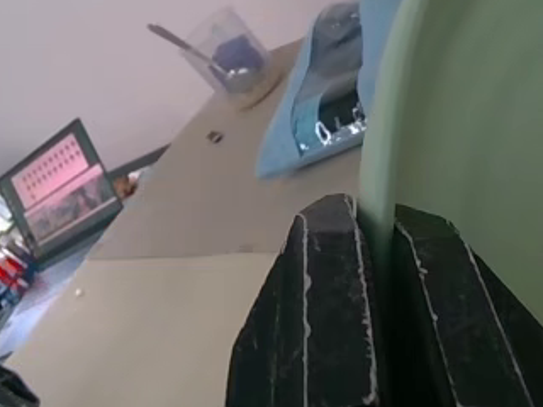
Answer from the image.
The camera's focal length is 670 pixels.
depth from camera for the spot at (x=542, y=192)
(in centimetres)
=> I'd estimate 12.7 cm.
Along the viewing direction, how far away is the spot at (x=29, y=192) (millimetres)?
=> That's 1340 mm.
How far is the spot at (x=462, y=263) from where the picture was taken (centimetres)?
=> The spot at (x=462, y=263) sits about 7.3 cm away.
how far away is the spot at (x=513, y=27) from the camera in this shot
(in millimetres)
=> About 124 mm from the camera.
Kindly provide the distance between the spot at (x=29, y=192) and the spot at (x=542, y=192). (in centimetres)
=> approx 132.1 cm
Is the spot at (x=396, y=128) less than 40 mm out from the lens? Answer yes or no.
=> no
